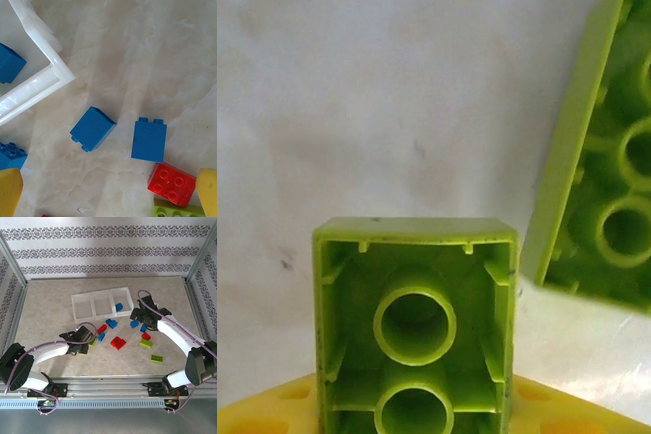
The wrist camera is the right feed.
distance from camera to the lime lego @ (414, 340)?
about 7.3cm
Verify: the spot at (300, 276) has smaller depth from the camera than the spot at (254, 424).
no
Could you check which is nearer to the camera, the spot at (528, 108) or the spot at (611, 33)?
the spot at (611, 33)
